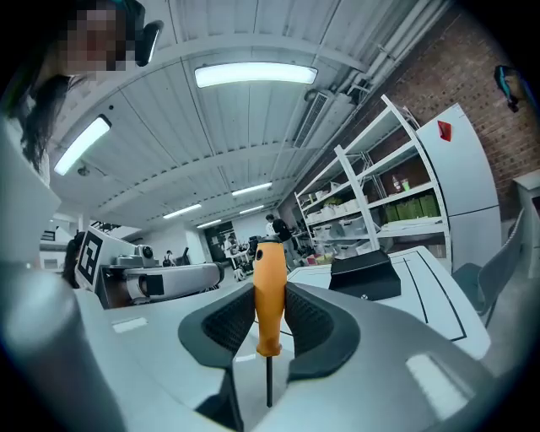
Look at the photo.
- camera range to pixel (162,170): 2.00 m
- farther one between pixel (354,195) and pixel (175,143): pixel (354,195)
- distance between pixel (162,170) and pixel (354,195): 3.98 m
- pixel (175,143) / pixel (154,242) distance: 4.79 m
- pixel (259,137) distance to camera: 2.24 m
